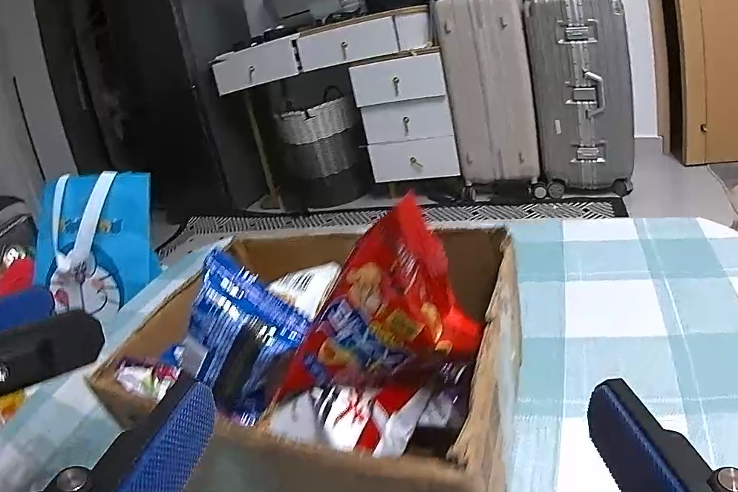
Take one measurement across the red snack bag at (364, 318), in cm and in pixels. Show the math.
Actual span ≈ 8.0 cm
Endpoints: (290, 362), (447, 271)
Span in the image = √((447 - 290)² + (362 - 271)²) = 181 px
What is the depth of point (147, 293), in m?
0.553
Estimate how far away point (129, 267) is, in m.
0.602
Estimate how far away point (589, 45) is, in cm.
146.2
